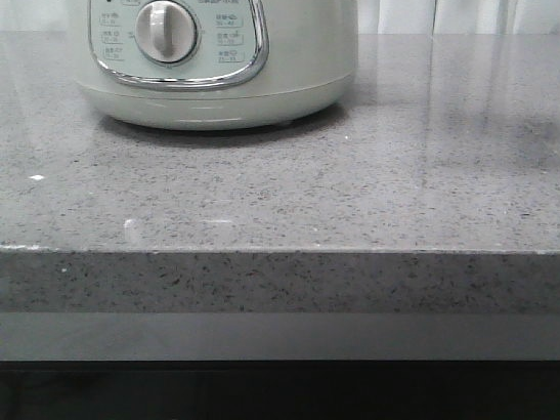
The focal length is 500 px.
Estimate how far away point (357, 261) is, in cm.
25.2
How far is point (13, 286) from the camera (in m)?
0.259
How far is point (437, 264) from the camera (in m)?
0.252
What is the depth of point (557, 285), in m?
0.256
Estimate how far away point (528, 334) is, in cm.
29.5
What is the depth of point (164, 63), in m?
0.331
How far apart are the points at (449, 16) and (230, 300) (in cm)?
69.3
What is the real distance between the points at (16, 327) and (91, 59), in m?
0.188
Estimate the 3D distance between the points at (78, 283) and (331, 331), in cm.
14.0
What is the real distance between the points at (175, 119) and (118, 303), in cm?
14.2
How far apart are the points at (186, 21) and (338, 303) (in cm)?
20.1
